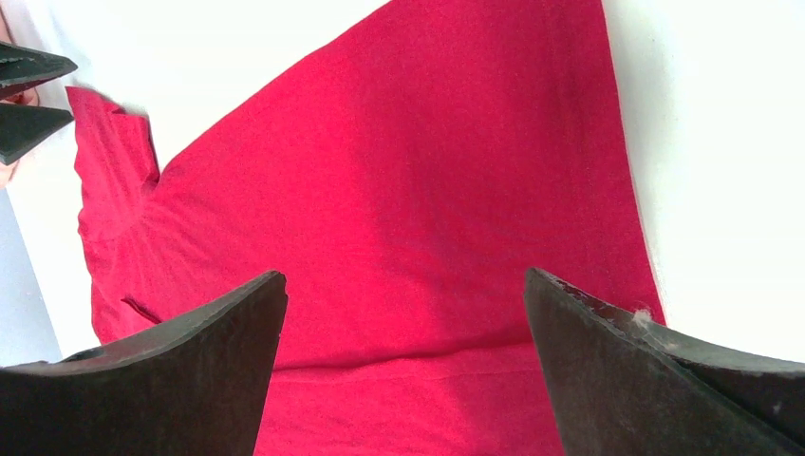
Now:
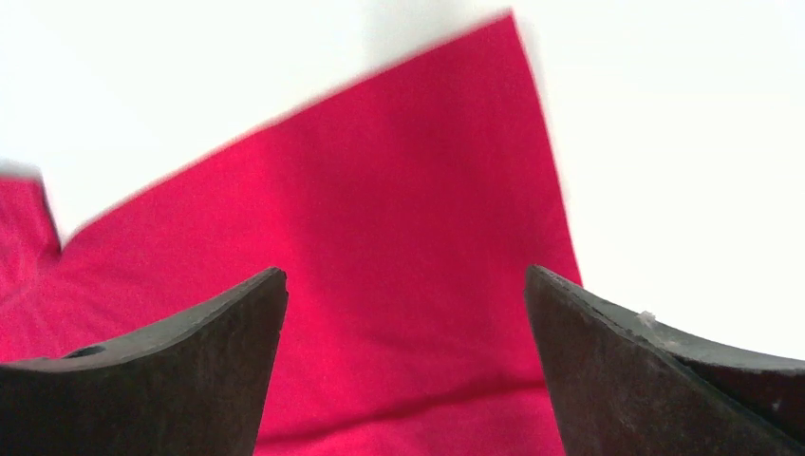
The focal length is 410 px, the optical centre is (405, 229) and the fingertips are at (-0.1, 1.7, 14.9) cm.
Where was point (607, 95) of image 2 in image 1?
out of view
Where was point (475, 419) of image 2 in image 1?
[505, 368]
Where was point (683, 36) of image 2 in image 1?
out of view
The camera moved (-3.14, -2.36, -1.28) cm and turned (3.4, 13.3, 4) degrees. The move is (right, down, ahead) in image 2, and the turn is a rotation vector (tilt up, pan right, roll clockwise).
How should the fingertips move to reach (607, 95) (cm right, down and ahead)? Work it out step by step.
Same point in image 1: out of view, so can't triangulate
Depth by eye ≈ 18.7 cm
Right of the camera = (x − centre x) × depth / focal length = (607 − 405) × 18.7 / 410 = 9.2 cm
Down from the camera = (y − centre y) × depth / focal length = (95 − 229) × 18.7 / 410 = -6.1 cm
Offset = (right, down, depth) − fingertips = (9.2, -6.1, 18.7) − (-0.1, 1.7, 14.9) = (9.3, -7.8, 3.8) cm
Is that point where the fingertips would close? no
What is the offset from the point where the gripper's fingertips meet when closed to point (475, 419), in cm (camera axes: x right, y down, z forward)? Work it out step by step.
Same point in image 1: (505, 368)
Lens distortion: small
Without the rotation = (505, 368) rotated by (-3.4, -13.3, -4) degrees = (419, 387)
Shift in x = 419 − 475 = -56 px
Pixels from centre = 419 − 405 = 14 px
Depth = (focal length × move right − pixels from centre × move ahead) / shift = (410 × (-3.14) − 14 × (-1.28)) / (-56) = (-1287.4 − (-17.92)) / (-56) = -1269.48 / (-56) = 22.7 cm
Right of the camera = (x − centre x) × depth / focal length = (475 − 405) × 22.7 / 410 = 3.9 cm
Down from the camera = (y − centre y) × depth / focal length = (419 − 229) × 22.7 / 410 = 10.5 cm
Offset = (right, down, depth) − fingertips = (3.9, 10.5, 22.7) − (-0.1, 1.7, 14.9) = (4.0, 8.8, 7.8) cm
Is that point where the fingertips would close? no
